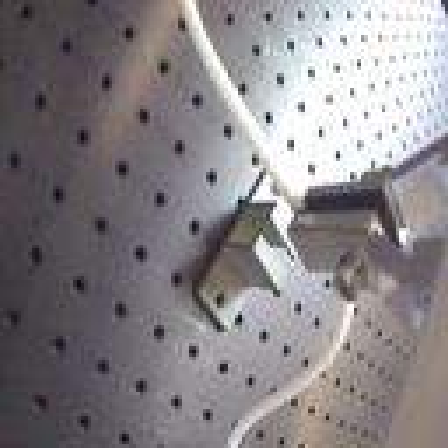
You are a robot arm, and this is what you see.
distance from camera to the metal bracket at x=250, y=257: 20.9 cm.
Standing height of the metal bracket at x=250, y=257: 2.9 cm.
